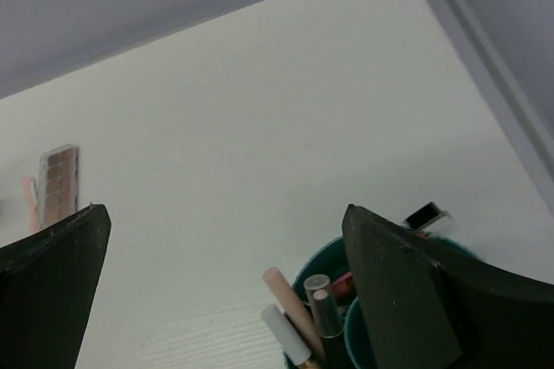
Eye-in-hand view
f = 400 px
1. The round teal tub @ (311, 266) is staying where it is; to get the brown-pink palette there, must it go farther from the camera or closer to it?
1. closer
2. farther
1.
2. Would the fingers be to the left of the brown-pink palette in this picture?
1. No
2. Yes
1.
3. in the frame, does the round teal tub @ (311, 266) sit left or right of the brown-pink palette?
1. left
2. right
2.
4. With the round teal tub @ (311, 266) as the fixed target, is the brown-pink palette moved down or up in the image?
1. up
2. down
2.
